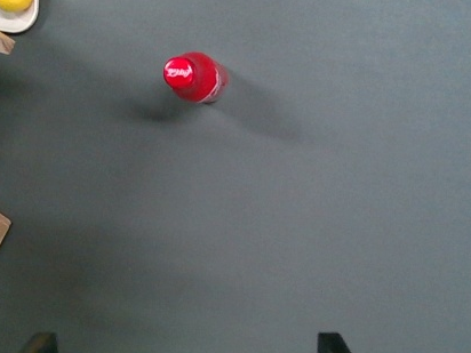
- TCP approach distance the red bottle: 0.253 metres
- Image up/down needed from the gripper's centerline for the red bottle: up
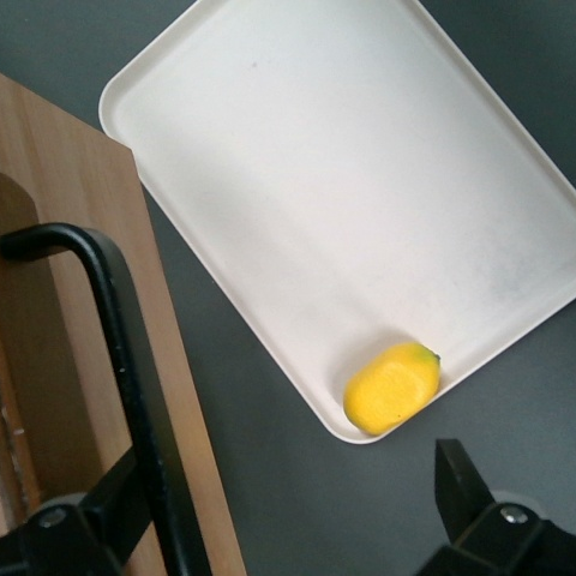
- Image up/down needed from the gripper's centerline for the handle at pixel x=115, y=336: up
